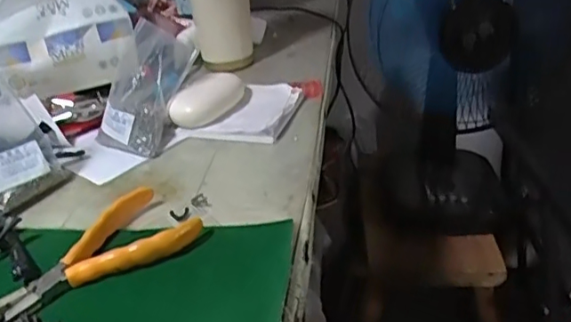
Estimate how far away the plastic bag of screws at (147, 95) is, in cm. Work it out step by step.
Edges: (169, 33), (122, 150)
Real span ≈ 12.6 cm
Span in the image = √((169 - 122)² + (150 - 33)²) = 126 px
Focal length ≈ 580 px
Distance from the camera = focal length × real span / span in the image = 580 × 12.6 / 126 = 58.0 cm
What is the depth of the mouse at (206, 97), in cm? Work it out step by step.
Edges: (174, 123), (237, 76)
Real span ≈ 8.4 cm
Span in the image = √((237 - 174)² + (123 - 76)²) = 79 px
Distance from the camera = focal length × real span / span in the image = 580 × 8.4 / 79 = 61.7 cm
